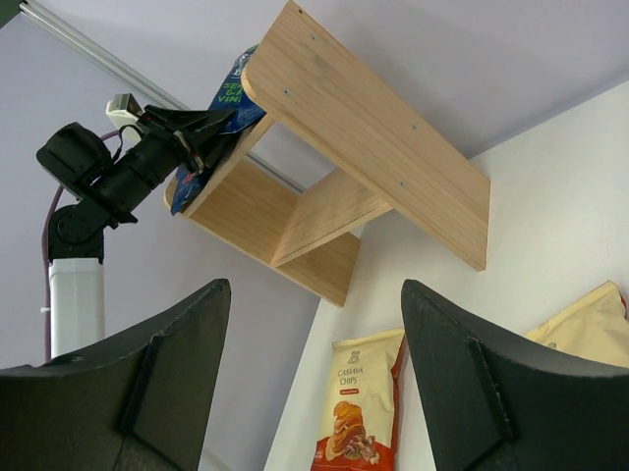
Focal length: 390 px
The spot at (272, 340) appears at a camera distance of 38.7 inches.
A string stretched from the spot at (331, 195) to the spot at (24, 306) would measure 24.9 inches.
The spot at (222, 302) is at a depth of 5.5 inches.
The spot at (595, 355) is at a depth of 15.6 inches.
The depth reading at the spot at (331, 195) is 30.2 inches.
